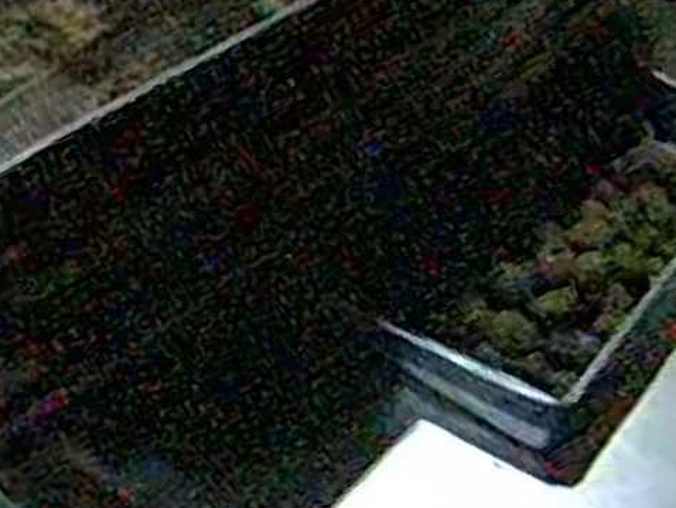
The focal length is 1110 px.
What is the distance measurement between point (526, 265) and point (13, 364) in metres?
0.39

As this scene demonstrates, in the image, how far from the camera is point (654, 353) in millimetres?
847

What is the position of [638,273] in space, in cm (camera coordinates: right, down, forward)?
(23.4, 1.6, 86.7)

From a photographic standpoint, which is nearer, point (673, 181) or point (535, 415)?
point (535, 415)

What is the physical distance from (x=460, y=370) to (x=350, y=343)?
3.29 inches

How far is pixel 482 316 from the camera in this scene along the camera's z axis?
831 millimetres

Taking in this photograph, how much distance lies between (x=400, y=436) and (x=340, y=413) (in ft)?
0.16

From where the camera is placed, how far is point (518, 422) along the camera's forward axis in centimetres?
80.0

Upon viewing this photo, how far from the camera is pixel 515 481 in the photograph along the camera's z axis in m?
0.80

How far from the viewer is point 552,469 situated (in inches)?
31.27

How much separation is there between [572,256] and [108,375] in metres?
0.36

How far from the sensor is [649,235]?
0.88 m

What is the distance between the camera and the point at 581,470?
2.601ft

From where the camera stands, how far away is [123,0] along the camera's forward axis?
31.07 inches

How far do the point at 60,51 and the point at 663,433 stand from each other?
19.73 inches

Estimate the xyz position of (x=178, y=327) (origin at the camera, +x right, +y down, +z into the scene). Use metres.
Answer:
(-0.117, 0.054, 0.809)

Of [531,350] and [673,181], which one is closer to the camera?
[531,350]

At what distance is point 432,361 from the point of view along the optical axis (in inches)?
31.77

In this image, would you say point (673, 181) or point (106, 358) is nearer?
point (106, 358)

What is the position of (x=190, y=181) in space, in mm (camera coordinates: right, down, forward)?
(-107, -52, 803)

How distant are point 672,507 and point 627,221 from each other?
0.753ft
